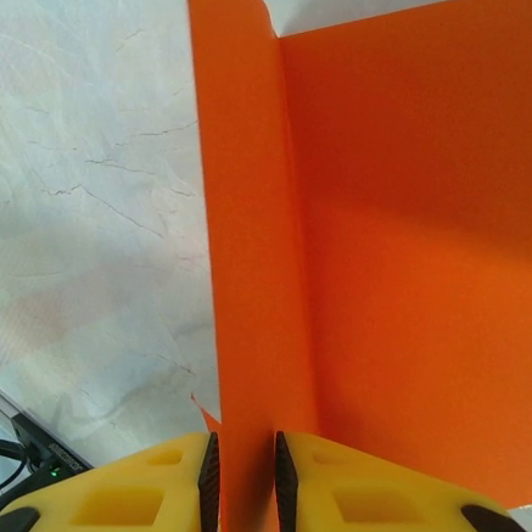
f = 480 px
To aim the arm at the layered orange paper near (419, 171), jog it 4.1 centimeters to the right and 4.5 centimeters up.
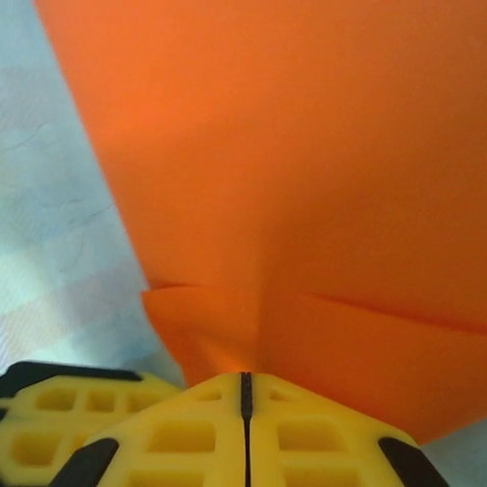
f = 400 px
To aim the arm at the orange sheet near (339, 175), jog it 1.5 centimeters to the right and 5.4 centimeters up.
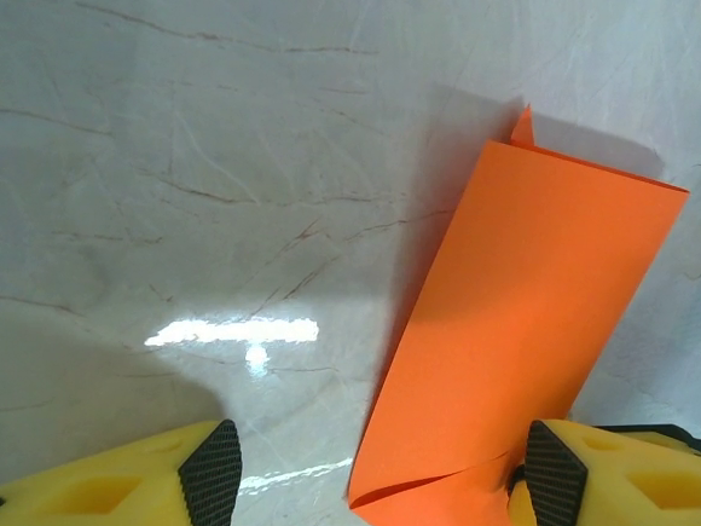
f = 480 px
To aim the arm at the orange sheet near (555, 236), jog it 4.7 centimeters to the right and 2.3 centimeters up.
